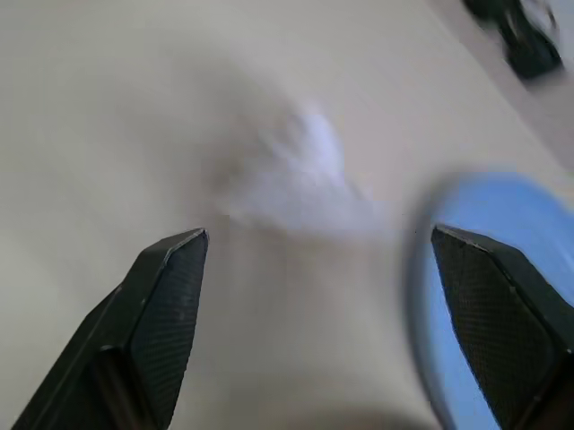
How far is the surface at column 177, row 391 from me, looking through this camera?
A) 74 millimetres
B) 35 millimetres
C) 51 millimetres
A)
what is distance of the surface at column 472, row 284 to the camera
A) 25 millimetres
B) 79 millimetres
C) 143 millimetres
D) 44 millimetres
B)
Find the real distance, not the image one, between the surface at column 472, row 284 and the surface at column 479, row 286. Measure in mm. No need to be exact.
3 millimetres.
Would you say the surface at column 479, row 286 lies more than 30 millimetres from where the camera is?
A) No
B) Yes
B)
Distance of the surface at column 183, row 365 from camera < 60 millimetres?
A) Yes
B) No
B)
